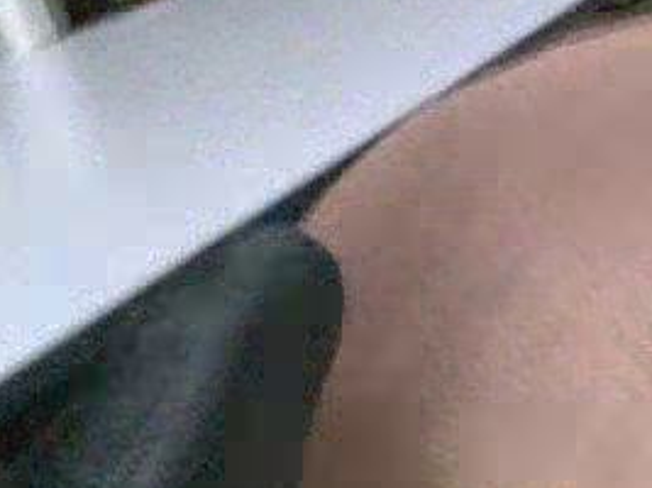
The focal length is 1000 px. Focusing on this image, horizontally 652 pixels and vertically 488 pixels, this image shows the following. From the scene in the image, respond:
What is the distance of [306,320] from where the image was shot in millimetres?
97

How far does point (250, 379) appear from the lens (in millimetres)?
79

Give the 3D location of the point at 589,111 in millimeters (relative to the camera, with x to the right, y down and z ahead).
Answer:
(159, -80, 589)

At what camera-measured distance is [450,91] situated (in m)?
0.667

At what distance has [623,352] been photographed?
18.84 inches

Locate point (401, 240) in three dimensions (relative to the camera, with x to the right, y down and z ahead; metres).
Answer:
(0.037, -0.001, 0.486)

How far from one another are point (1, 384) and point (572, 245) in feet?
0.900

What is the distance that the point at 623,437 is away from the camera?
17.46 inches

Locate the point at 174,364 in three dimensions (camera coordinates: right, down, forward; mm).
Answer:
(-11, 9, 76)

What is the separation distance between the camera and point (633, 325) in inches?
19.47

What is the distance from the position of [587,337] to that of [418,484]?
0.478 feet

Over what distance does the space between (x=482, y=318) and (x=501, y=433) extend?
0.064 m

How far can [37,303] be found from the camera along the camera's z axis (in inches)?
20.95

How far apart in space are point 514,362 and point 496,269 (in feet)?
0.182

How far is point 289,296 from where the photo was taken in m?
0.092

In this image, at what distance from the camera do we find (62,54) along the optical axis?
1.138 meters
